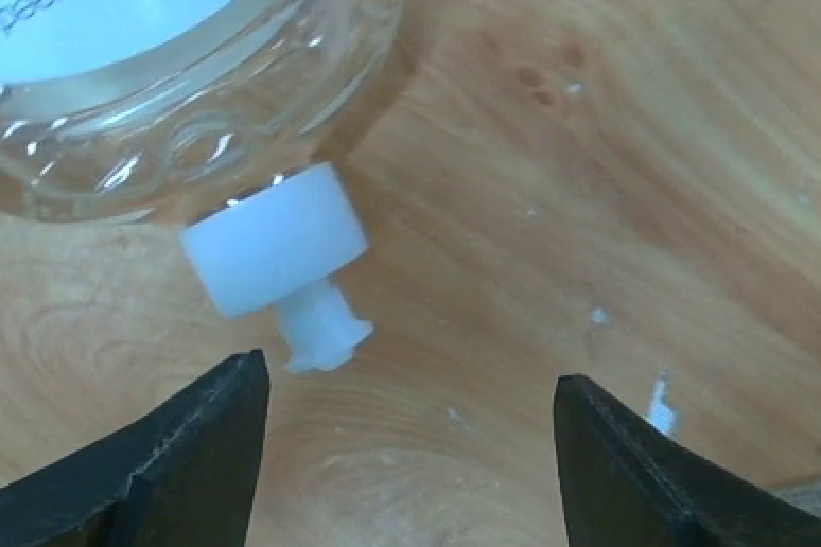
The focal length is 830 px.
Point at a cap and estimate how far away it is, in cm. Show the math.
Pixel: (268, 251)
Endpoints: (252, 195), (335, 368)
Apparent size = sqrt((335 - 252)^2 + (368 - 195)^2) = 192 px
Real size: about 3.4 cm
Distance from the camera = focal length * real size / apparent size = 830 * 3.4 / 192 = 14.7 cm
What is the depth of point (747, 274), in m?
0.191
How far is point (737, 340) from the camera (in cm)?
19.3
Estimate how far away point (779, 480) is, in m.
0.199
